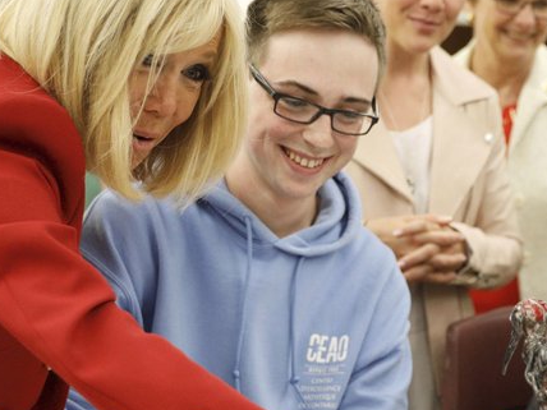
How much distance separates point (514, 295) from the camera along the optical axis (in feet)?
8.81

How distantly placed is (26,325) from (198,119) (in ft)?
1.51

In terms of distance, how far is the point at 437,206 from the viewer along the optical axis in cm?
236

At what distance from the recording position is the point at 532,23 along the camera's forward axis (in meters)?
2.83

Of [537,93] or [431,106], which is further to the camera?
[537,93]

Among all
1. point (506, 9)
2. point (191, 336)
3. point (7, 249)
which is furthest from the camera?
point (506, 9)

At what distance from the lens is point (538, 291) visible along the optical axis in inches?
112

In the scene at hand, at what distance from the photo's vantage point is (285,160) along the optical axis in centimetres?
165

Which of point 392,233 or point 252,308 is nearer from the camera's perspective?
point 252,308

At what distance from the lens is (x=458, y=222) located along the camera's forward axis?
232cm

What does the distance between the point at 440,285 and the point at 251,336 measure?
79cm

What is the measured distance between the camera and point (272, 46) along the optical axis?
165 cm

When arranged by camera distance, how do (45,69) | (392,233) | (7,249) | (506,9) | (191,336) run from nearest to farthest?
(7,249) → (45,69) → (191,336) → (392,233) → (506,9)

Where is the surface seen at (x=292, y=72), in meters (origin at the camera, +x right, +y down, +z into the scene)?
(0.03, -0.18, 1.63)

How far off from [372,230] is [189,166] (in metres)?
0.84

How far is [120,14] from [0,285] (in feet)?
1.07

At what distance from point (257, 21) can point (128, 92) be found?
501 millimetres

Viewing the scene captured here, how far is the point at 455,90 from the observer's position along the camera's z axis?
248 cm

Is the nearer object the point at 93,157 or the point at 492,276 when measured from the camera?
the point at 93,157

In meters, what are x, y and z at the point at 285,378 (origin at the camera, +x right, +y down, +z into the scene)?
(0.02, 0.23, 1.57)

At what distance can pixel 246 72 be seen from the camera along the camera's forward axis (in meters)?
1.38

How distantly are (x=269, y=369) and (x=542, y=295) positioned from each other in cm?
144

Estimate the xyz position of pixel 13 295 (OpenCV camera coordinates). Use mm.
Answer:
(-213, 75, 995)
